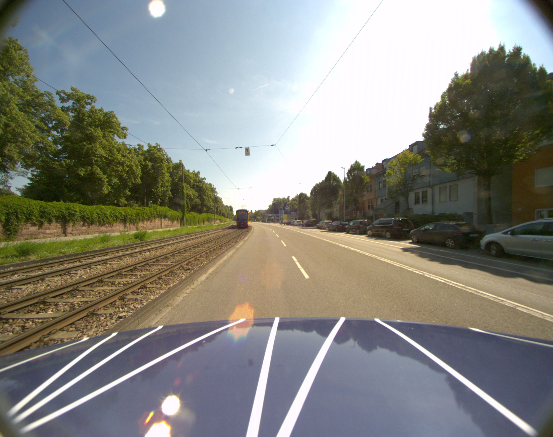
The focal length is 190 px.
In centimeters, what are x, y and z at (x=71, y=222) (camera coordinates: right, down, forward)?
(-1737, 19, 1634)

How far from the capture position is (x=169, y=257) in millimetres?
8779

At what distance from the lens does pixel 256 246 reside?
1221 centimetres

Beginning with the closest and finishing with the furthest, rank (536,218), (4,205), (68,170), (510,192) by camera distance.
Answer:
(4,205) → (536,218) → (510,192) → (68,170)

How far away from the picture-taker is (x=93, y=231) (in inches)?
730

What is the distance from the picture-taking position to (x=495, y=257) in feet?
27.6

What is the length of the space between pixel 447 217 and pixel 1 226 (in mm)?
30697

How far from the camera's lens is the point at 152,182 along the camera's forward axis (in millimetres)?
33465

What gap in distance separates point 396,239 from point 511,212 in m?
8.39

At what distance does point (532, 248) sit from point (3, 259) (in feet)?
60.9

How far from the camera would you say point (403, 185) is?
24.4 metres

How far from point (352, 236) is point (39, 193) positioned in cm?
6379

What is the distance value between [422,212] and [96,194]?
36357mm

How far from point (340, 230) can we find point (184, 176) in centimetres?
3833

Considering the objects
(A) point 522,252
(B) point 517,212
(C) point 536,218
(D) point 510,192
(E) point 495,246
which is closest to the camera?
(A) point 522,252

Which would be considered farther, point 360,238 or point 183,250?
point 360,238

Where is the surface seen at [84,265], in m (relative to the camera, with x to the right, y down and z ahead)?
(-7.48, 1.73, 7.51)

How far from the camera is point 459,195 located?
17946mm

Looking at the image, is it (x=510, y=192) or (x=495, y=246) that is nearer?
(x=495, y=246)

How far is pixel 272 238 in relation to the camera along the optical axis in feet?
54.2

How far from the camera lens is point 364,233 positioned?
811 inches

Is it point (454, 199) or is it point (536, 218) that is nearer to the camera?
point (536, 218)

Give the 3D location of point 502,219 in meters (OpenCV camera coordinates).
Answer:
(18.31, -0.12, 15.84)
